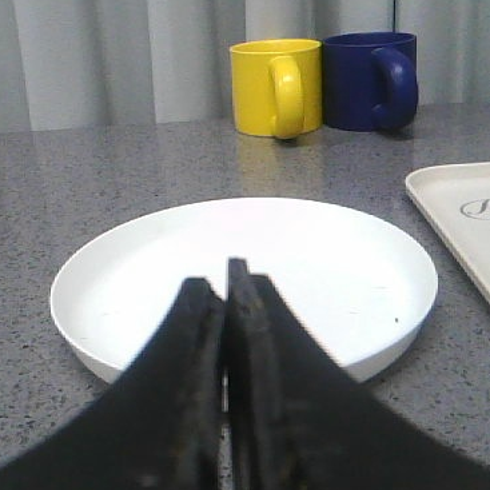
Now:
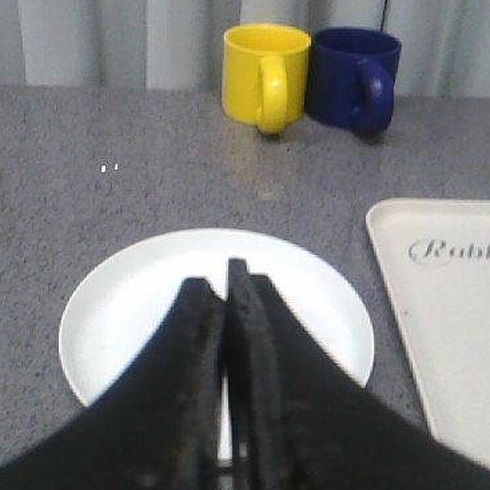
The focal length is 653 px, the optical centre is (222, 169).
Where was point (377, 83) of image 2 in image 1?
[397, 68]
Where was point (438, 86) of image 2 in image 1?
[464, 94]
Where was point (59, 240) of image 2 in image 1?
[59, 236]
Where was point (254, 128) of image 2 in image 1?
[271, 138]
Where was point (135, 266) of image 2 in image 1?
[144, 242]
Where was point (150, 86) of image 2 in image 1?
[159, 121]
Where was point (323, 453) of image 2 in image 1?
on the gripper
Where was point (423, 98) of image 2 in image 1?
[450, 104]
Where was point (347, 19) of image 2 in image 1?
[357, 26]
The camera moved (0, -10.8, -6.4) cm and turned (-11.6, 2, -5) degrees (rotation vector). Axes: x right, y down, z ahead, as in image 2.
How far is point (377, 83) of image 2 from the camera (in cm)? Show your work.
In image 1: (397, 68)
Lens distortion: small
Without the rotation = (397, 68) rotated by (11.6, -2, 5) degrees = (395, -56)
Shift in y = -56 − 83 = -139 px
Pixels from centre = -56 − 169 = -225 px
Depth = (focal length × move down − pixels from centre × move ahead) ÷ shift = (653 × (-10.8) − (-225) × (-6.4)) ÷ (-139) = (-7052.4 − 1440) ÷ (-139) = -8492.4 ÷ (-139) = 61.1 cm
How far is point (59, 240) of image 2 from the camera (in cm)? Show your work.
In image 1: (59, 236)
Lens distortion: small
Without the rotation = (59, 236) rotated by (11.6, -2, 5) degrees = (35, 88)
Shift in y = 88 − 240 = -152 px
Pixels from centre = 88 − 169 = -81 px
Depth = (focal length × move down − pixels from centre × move ahead) ÷ shift = (653 × (-10.8) − (-81) × (-6.4)) ÷ (-152) = (-7052.4 − 518.4) ÷ (-152) = -7570.8 ÷ (-152) = 49.8 cm
